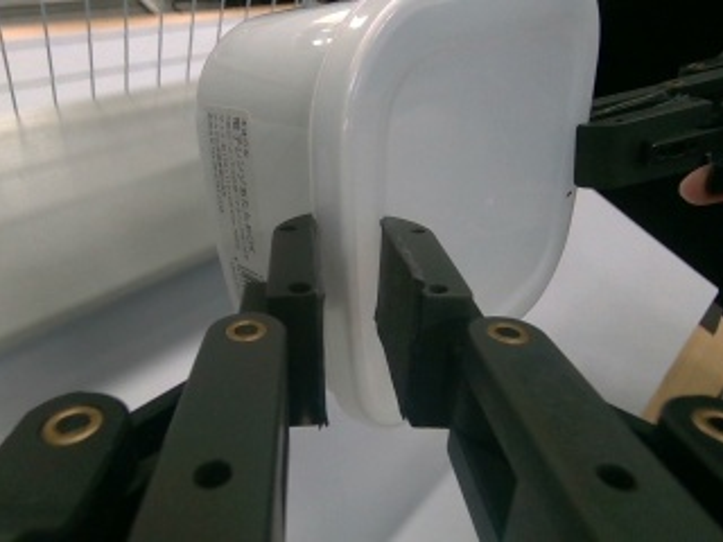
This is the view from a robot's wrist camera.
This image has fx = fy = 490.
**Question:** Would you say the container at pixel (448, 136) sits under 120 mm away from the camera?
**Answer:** nope

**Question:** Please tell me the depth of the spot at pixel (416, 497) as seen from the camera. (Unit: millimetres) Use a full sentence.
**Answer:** The distance from the camera to the spot at pixel (416, 497) is 253 mm.

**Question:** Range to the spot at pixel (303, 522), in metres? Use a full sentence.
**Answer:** Relative to the camera, the spot at pixel (303, 522) sits at a depth of 0.225 m.

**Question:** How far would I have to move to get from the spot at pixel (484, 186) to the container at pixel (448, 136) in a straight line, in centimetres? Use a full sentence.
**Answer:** Going straight from the spot at pixel (484, 186) to the container at pixel (448, 136) covers 2.8 cm.

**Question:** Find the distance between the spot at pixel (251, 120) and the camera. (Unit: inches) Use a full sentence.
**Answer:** The camera sees the spot at pixel (251, 120) at a depth of 5.5 in.

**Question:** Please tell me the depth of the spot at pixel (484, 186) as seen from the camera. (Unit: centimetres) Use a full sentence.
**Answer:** Looking through the camera, the spot at pixel (484, 186) is about 17.4 cm away.

